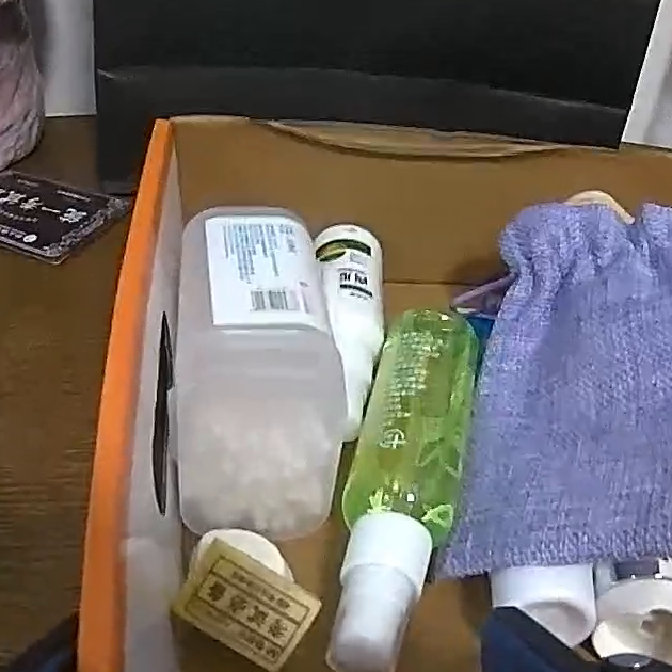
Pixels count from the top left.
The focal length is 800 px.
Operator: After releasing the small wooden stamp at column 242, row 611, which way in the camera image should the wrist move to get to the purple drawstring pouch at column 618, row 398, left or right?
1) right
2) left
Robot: 1
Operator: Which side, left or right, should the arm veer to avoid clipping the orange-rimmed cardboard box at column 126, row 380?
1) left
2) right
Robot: 2
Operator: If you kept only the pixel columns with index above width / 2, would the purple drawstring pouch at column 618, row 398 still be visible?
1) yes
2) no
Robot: 1
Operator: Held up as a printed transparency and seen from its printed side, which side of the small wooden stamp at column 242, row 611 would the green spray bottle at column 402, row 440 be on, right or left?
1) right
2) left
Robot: 1
